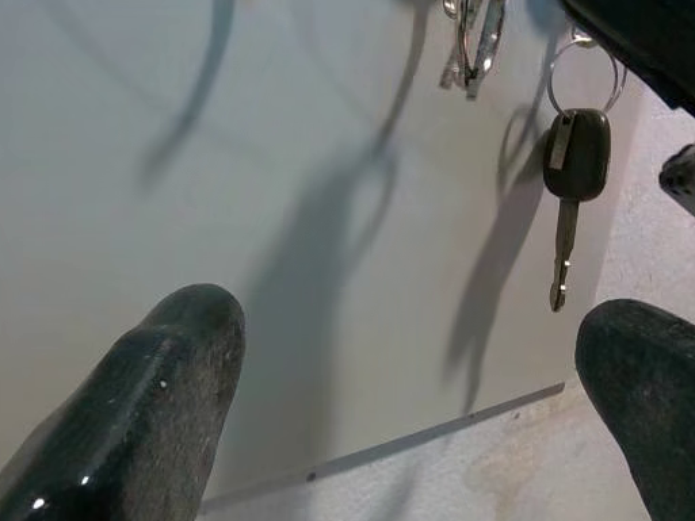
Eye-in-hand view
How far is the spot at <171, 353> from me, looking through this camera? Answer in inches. 2.9in
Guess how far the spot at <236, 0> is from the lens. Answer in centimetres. 14.2cm
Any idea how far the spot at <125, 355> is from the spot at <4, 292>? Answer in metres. 0.085m
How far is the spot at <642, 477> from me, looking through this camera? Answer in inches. 3.1in
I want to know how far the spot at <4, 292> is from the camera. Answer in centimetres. 13.7cm
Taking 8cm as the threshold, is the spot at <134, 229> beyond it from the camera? Yes
